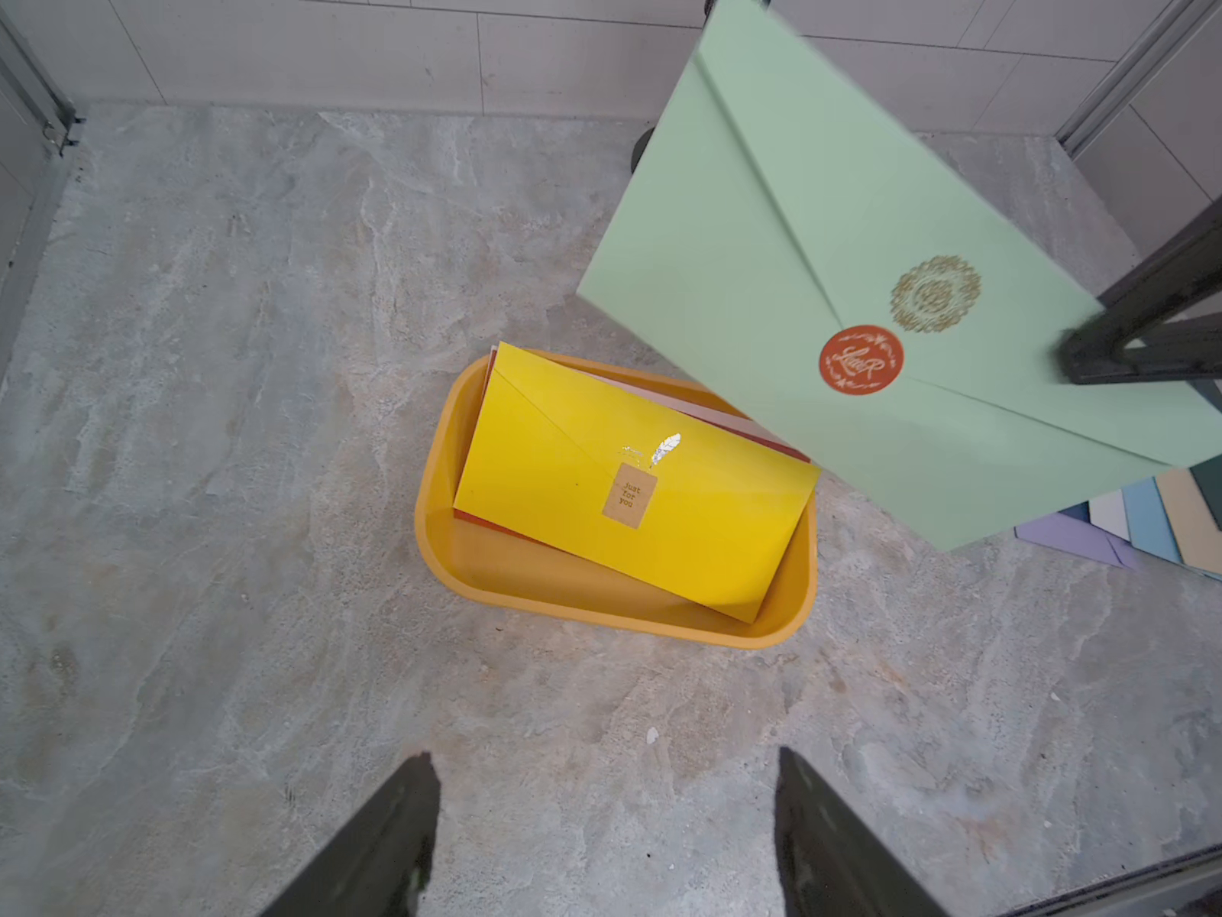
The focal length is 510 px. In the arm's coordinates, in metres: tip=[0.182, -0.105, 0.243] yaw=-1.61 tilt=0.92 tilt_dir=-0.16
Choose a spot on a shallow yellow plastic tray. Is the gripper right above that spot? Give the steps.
Shallow yellow plastic tray: pixel (499, 568)
Where the gripper would land: (548, 746)
Offset right in the image ≈ -0.038 m
Offset up in the image ≈ 0.100 m
Image right, in the arm's axes = (cos(yaw), sin(yaw)) = (cos(-1.61), sin(-1.61)) = (-0.039, -0.999)
Image up, in the arm's axes = (-sin(yaw), cos(yaw)) = (0.999, -0.039)
Move = offset right × image right + offset up × image up = -0.038 × (-0.039, -0.999) + 0.100 × (0.999, -0.039) = (0.101, 0.034) m
Target = tip + move = (0.182, -0.105) + (0.101, 0.034) = (0.283, -0.071) m
Distance to move = √(0.101² + 0.034²) = 0.107 m
Lined up (within 0.02 m)? 0.107 ≥ 0.02, so no
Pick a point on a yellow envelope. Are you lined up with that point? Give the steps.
Yellow envelope: pixel (615, 479)
Where the gripper would land: (548, 746)
Offset right in the image ≈ 0.033 m
Offset up in the image ≈ 0.143 m
Image right, in the arm's axes = (cos(yaw), sin(yaw)) = (cos(-1.61), sin(-1.61)) = (-0.039, -0.999)
Image up, in the arm's axes = (-sin(yaw), cos(yaw)) = (0.999, -0.039)
Move = offset right × image right + offset up × image up = 0.033 × (-0.039, -0.999) + 0.143 × (0.999, -0.039) = (0.142, -0.039) m
Target = tip + move = (0.182, -0.105) + (0.142, -0.039) = (0.324, -0.144) m
Distance to move = √(0.142² + (-0.039)²) = 0.147 m
Lined up (within 0.02 m)? 0.147 ≥ 0.02, so no
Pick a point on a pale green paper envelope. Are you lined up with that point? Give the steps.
Pale green paper envelope: pixel (789, 202)
Where the gripper would land: (548, 746)
Offset right in the image ≈ 0.066 m
Offset up in the image ≈ 0.166 m
Image right, in the arm's axes = (cos(yaw), sin(yaw)) = (cos(-1.61), sin(-1.61)) = (-0.039, -0.999)
Image up, in the arm's axes = (-sin(yaw), cos(yaw)) = (0.999, -0.039)
Move = offset right × image right + offset up × image up = 0.066 × (-0.039, -0.999) + 0.166 × (0.999, -0.039) = (0.163, -0.072) m
Target = tip + move = (0.182, -0.105) + (0.163, -0.072) = (0.345, -0.177) m
Distance to move = √(0.163² + (-0.072)²) = 0.178 m
Lined up (within 0.02 m)? 0.178 ≥ 0.02, so no
